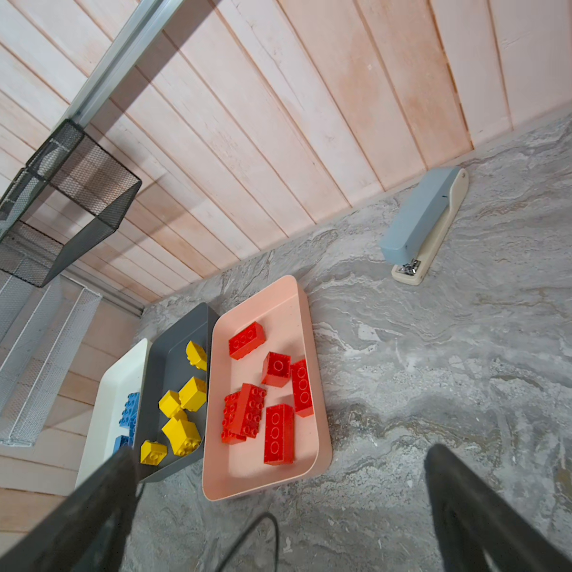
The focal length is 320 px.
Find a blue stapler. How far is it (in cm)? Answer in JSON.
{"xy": [412, 241], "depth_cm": 37.4}
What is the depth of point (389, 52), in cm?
40.2
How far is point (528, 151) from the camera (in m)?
0.395
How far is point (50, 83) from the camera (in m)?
0.489
